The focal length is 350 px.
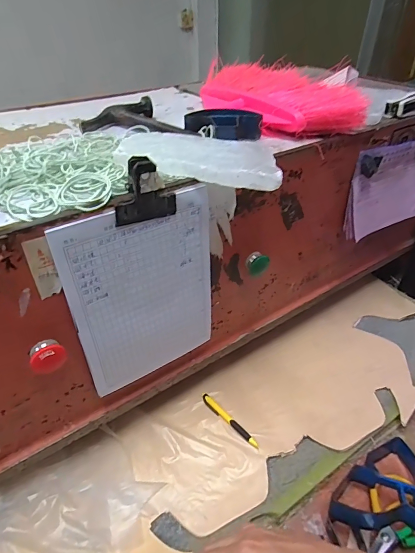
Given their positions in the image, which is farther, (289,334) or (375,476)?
(289,334)

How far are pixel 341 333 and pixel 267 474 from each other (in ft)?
1.176

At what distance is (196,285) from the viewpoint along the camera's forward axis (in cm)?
50.1

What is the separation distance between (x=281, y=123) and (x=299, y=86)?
0.095m

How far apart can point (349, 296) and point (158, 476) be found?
579mm

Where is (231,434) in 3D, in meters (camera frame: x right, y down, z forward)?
(0.040, 0.268, 0.597)

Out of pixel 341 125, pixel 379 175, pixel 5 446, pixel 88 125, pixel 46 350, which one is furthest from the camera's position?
pixel 379 175

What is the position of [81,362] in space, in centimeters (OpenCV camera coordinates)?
(-16.4, 11.2, 45.9)

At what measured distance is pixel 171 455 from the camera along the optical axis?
57.8 centimetres

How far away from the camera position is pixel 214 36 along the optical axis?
8.093 feet

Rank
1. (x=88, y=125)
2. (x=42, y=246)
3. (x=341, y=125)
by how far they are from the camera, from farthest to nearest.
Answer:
(x=88, y=125)
(x=341, y=125)
(x=42, y=246)

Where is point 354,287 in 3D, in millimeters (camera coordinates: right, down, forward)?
(362, 27, 866)

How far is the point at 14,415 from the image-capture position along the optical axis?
44.7 centimetres

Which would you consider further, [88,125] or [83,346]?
[88,125]

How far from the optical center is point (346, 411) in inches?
25.22

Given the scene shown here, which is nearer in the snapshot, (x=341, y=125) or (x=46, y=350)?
(x=46, y=350)

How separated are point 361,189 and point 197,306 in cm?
36.7

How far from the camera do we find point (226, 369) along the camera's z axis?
0.698 metres

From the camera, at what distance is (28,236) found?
1.110 ft

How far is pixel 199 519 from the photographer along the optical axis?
0.510m

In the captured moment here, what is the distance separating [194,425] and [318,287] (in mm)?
374

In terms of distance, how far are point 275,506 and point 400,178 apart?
2.027 ft

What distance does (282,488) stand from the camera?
53.8 cm
